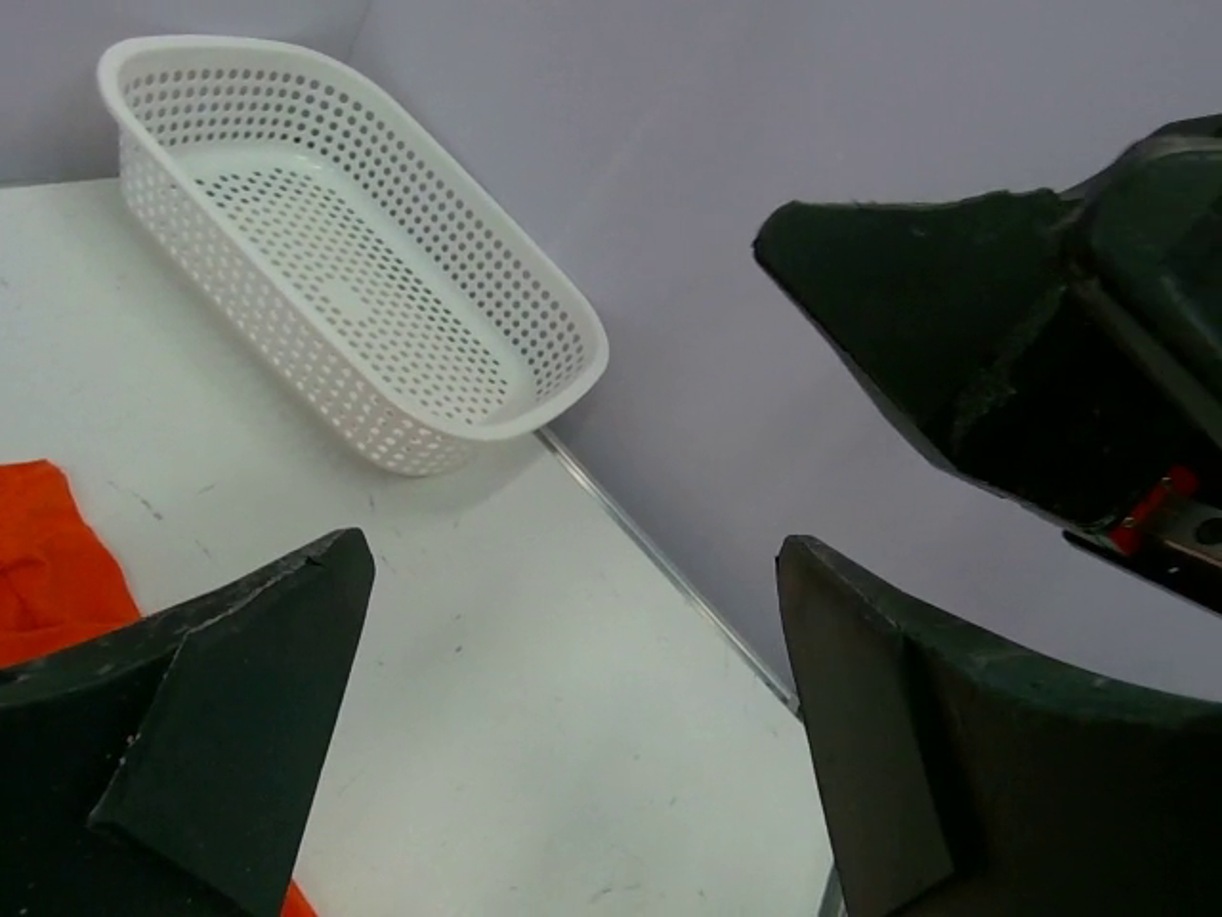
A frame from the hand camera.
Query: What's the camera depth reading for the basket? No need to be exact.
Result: Approx. 61 cm.
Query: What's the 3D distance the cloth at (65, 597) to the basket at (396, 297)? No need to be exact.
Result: Approx. 34 cm.
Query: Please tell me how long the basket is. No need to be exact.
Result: Approx. 36 cm.
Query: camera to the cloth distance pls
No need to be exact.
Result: Approx. 34 cm.
